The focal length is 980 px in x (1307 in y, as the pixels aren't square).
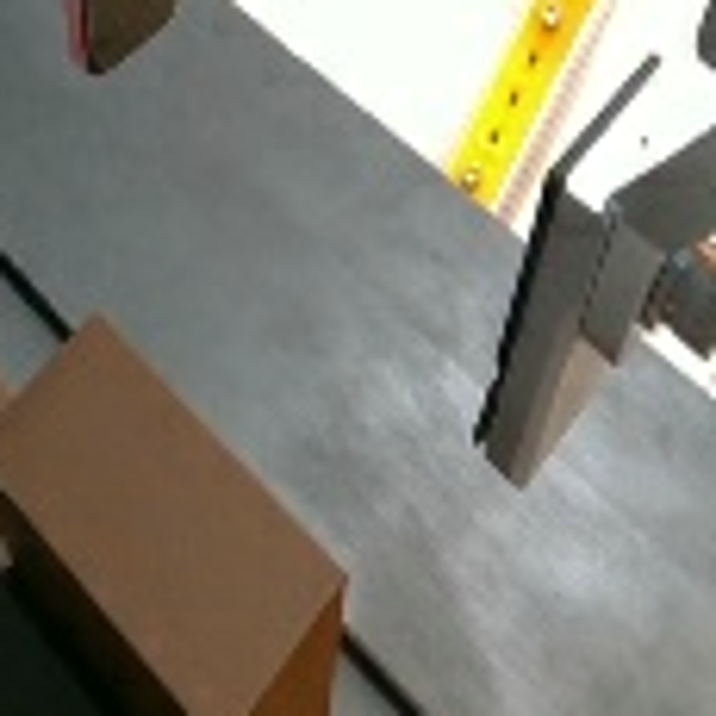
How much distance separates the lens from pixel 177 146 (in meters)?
0.52

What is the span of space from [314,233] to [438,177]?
0.242ft

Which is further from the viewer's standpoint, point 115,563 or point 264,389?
point 264,389

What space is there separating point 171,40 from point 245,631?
0.45 metres

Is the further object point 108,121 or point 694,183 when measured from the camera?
point 108,121

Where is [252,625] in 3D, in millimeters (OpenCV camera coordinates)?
(-17, 31, 151)

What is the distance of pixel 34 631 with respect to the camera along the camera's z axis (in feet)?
0.58

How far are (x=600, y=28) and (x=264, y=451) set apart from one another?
0.34m

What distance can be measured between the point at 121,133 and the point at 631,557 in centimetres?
30.3

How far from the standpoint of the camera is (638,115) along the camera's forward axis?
0.11 metres

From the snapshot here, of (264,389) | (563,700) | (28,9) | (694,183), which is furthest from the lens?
(28,9)

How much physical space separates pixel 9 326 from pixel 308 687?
0.30 meters

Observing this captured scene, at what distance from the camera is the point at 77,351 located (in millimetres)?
170

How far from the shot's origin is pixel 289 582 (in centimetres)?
15.4

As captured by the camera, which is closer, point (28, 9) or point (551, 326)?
point (551, 326)

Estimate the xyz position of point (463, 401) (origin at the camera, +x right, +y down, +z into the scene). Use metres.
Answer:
(0.048, 0.016, 0.464)

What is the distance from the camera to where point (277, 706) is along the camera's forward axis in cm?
15.8

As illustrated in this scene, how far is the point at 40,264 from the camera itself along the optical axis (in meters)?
0.47

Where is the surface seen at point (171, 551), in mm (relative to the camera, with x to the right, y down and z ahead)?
(-30, 23, 155)

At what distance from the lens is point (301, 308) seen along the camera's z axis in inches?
18.87

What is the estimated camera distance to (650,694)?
1.338ft

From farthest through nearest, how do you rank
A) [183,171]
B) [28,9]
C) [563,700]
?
1. [28,9]
2. [183,171]
3. [563,700]
